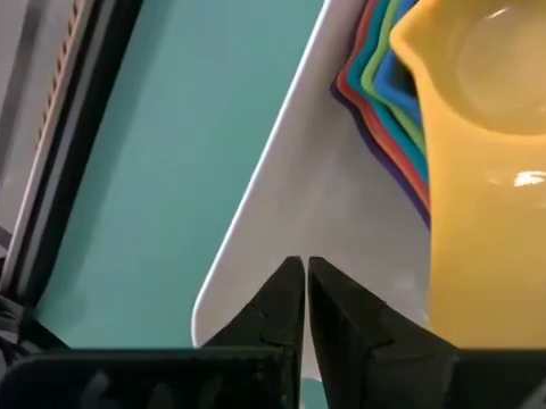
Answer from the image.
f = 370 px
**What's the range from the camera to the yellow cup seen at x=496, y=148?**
9 cm.

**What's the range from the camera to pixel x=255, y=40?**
19 cm.

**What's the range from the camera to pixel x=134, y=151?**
22 cm.

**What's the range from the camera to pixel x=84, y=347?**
24 cm.

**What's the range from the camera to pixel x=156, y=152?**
21 cm.

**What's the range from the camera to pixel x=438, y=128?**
9 cm.

